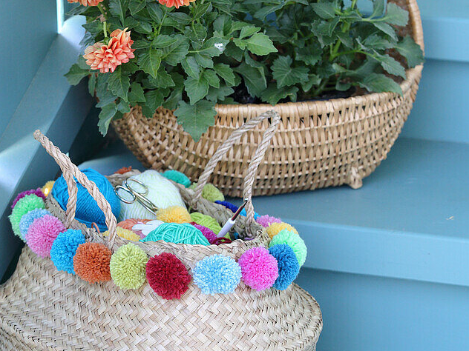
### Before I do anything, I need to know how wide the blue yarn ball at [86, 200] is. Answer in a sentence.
The width of the blue yarn ball at [86, 200] is 0.08 m.

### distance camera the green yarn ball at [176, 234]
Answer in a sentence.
Along the camera's viewing axis, the green yarn ball at [176, 234] is 1.60 m out.

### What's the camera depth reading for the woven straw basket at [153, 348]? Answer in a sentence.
As far as I can tell, the woven straw basket at [153, 348] is 1.53 m from the camera.

